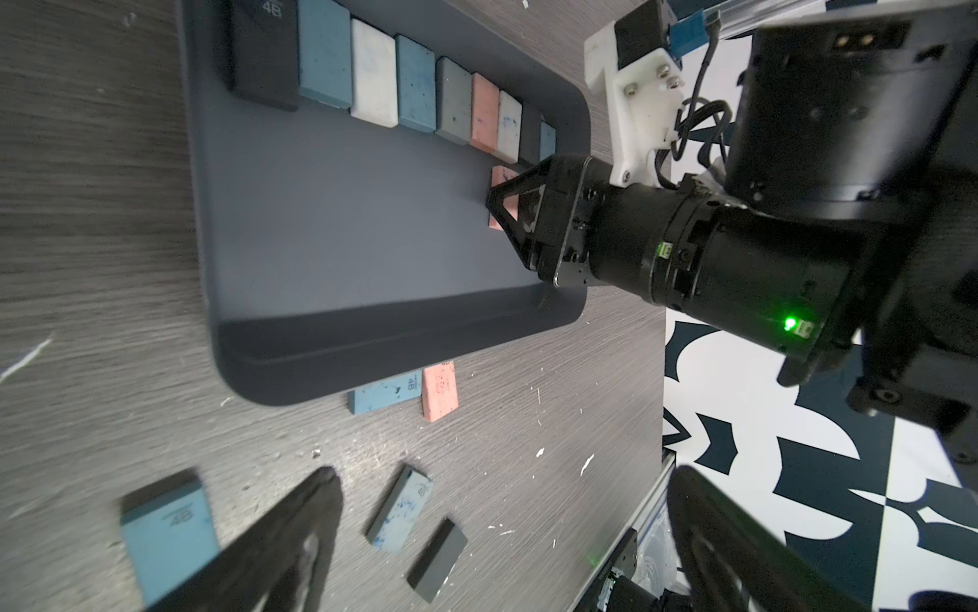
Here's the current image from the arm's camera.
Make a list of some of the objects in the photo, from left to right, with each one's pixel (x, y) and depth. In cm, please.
blue block: [168, 538], 14.1 cm
black block: [265, 59], 15.0 cm
blue block: [325, 73], 16.8 cm
gray plastic tray: [338, 251], 18.9 cm
white block: [375, 94], 18.7 cm
blue block: [376, 395], 20.4 cm
speckled blue block: [394, 524], 22.0 cm
blue block: [415, 63], 20.4 cm
dark gray block: [433, 569], 24.7 cm
dark gray block: [454, 83], 22.5 cm
blue block: [687, 35], 17.8 cm

